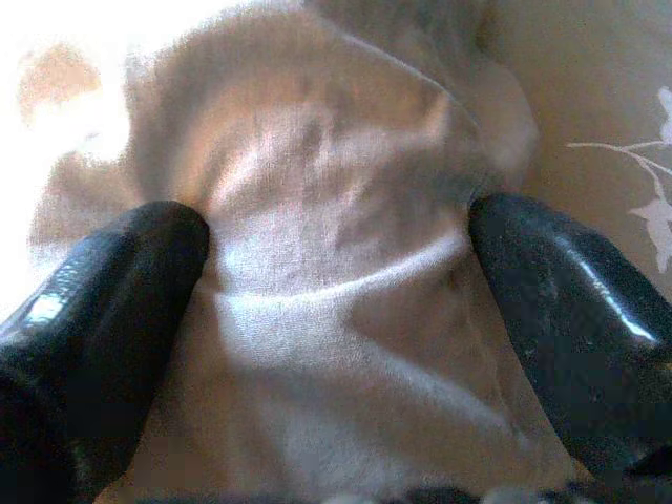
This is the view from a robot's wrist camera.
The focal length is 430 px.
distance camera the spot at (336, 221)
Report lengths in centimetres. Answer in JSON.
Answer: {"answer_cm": 8.4}
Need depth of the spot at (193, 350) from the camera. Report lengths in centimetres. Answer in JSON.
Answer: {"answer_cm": 8.0}
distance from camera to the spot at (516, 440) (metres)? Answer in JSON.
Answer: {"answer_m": 0.078}
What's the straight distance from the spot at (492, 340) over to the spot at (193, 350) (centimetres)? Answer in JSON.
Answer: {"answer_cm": 6.1}
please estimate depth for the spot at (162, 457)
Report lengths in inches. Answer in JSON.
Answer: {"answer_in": 2.8}
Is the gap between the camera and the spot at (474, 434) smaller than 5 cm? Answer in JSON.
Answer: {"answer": false}
